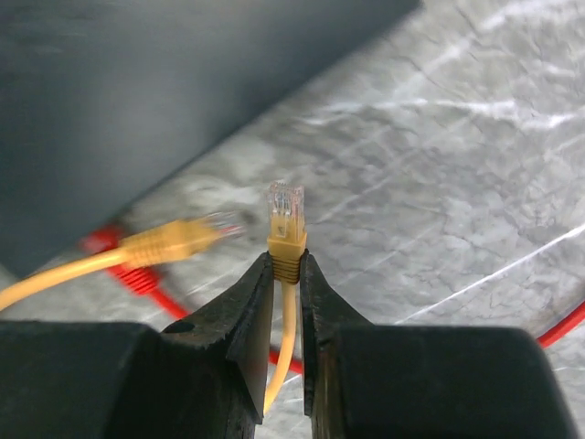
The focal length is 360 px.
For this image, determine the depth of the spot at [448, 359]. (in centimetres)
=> Around 3.2 cm
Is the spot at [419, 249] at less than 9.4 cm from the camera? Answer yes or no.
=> No
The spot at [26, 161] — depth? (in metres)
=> Around 0.107 m
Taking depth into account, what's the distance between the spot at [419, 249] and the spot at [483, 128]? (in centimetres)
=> Around 5.8 cm
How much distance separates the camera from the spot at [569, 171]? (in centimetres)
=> Around 15.4 cm
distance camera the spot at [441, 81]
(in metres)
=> Around 0.132 m
